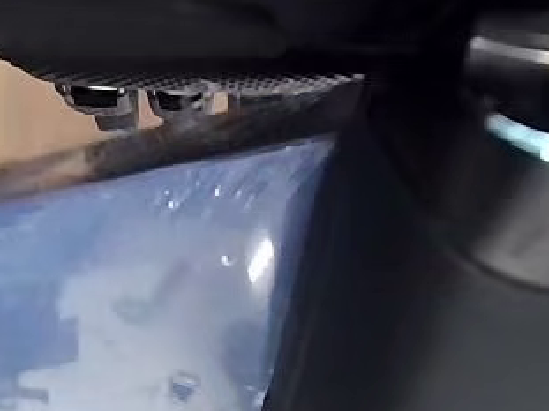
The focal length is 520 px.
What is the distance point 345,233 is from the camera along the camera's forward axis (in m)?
0.065

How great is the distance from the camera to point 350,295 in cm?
6.4

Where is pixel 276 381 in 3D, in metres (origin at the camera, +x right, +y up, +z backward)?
(0.000, -0.027, -0.083)

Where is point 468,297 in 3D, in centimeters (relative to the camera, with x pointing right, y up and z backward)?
(1.9, -0.9, -5.3)

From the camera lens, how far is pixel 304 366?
0.073m

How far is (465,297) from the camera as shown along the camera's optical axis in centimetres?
5.3

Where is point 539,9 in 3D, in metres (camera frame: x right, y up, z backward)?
(0.025, 0.019, -0.054)

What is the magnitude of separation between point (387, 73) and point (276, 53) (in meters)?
0.013

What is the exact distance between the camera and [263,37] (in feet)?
0.198

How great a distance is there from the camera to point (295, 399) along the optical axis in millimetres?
75

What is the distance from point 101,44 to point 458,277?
0.047 meters

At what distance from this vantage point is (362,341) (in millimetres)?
63

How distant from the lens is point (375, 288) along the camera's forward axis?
0.199 feet

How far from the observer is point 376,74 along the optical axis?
6.5 cm

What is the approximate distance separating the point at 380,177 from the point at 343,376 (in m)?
0.025

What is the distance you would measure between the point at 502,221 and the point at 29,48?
0.181 ft

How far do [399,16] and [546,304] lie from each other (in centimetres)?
3.2
